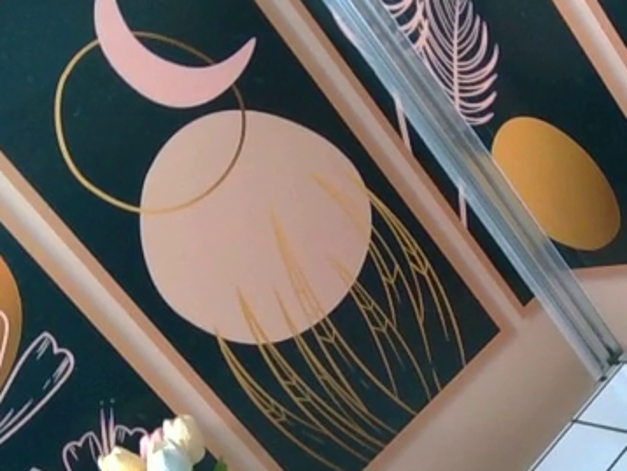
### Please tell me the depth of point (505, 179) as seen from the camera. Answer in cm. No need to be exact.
82 cm

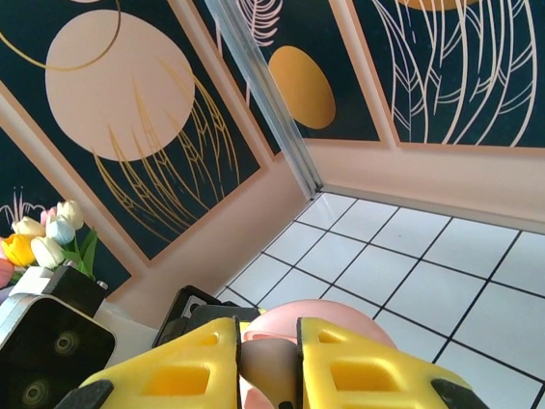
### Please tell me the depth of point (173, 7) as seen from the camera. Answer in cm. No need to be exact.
68 cm

